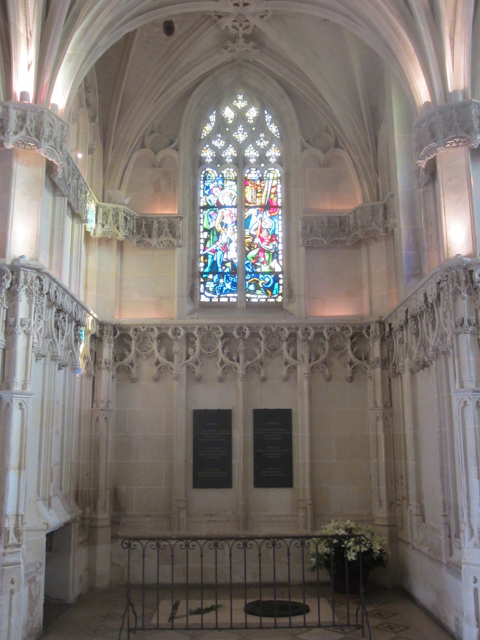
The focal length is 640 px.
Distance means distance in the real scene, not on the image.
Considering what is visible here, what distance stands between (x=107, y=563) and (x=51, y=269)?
491cm

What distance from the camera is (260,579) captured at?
27.8 ft

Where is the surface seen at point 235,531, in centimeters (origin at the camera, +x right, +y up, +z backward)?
(-7, -360, -1093)

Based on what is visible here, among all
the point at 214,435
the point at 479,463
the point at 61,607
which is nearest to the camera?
the point at 479,463

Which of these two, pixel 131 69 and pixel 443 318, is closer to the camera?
pixel 443 318

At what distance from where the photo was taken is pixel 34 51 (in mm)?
8312

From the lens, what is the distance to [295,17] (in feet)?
37.8

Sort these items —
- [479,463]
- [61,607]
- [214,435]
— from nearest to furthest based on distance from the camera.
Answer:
1. [479,463]
2. [61,607]
3. [214,435]

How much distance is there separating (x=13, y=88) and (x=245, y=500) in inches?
289

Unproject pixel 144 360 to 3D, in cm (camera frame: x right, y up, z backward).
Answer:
(-172, -72, -1156)

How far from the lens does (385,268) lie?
1134 cm

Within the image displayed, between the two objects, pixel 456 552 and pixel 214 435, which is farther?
pixel 214 435

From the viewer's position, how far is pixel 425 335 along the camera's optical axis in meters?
8.80

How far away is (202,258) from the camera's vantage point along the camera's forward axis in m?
12.3

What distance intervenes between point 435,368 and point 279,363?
3.61m

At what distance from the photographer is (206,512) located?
11109 mm

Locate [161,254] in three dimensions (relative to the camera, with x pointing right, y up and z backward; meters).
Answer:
(-1.49, 1.24, -12.10)

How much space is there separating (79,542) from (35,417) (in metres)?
2.70

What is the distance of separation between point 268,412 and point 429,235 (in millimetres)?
4283

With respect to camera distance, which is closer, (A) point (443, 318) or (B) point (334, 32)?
(A) point (443, 318)

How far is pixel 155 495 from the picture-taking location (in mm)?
11125

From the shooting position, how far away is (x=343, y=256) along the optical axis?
12.0 meters

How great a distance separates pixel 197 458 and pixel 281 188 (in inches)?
212
